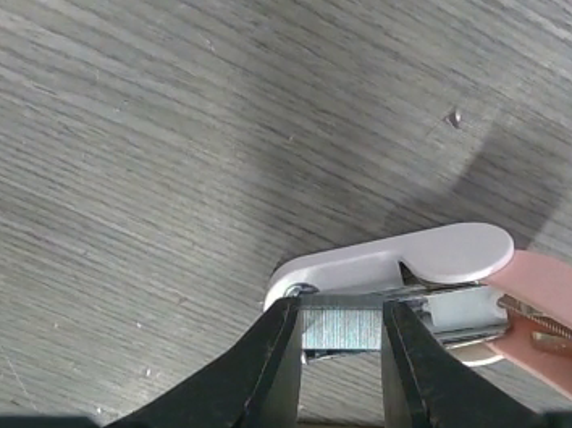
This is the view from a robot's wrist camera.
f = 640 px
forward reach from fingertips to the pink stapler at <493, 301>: 0.9 centimetres.
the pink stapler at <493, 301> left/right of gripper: Right.
